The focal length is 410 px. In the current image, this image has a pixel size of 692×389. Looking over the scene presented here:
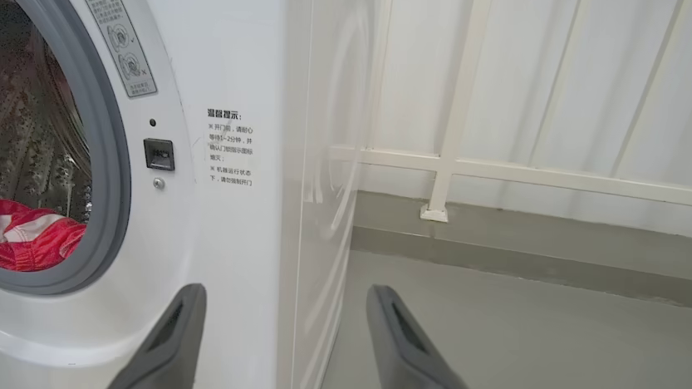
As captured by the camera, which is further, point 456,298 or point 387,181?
point 387,181

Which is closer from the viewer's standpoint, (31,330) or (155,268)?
(155,268)

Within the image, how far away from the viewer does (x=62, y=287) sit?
1.090ft

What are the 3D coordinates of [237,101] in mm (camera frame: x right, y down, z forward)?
(-62, -53, 227)

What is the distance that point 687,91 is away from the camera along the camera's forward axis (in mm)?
1017

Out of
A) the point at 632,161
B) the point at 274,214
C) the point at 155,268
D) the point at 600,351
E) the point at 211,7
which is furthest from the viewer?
the point at 632,161

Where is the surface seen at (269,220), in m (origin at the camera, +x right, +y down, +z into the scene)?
(-0.048, 0.016, 0.251)

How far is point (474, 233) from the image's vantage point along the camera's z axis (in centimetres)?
105.9

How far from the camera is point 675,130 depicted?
41.29 inches

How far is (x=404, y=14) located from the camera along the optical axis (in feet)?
3.205

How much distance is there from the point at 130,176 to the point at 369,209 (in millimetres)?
841

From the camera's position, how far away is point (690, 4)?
35.73 inches

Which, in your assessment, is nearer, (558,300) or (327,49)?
(327,49)

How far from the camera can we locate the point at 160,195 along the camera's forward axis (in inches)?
10.97

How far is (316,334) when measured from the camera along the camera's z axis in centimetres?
46.4

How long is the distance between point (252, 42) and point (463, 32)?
862mm

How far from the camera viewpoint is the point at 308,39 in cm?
24.2

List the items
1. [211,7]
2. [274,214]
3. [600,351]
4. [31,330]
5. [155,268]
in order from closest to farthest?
[211,7]
[274,214]
[155,268]
[31,330]
[600,351]

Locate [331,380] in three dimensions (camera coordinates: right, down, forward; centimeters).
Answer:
(-2.2, 30.1, 64.2)

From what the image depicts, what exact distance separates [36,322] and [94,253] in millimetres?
144

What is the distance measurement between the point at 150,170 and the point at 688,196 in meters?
1.188

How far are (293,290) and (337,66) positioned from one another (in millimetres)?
178

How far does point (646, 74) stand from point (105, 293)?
3.733 feet
